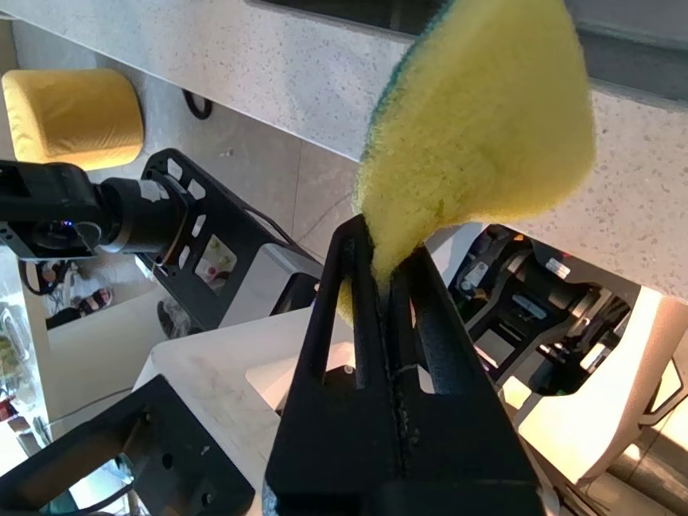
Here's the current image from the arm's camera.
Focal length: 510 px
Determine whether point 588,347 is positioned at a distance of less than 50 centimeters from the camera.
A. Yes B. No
B
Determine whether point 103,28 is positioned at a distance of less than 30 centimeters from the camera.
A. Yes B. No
B
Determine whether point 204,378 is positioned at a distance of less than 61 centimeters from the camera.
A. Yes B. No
A
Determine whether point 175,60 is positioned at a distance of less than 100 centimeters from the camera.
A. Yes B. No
A
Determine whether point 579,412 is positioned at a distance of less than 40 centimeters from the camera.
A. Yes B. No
B
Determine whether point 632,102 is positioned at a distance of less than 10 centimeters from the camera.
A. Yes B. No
B
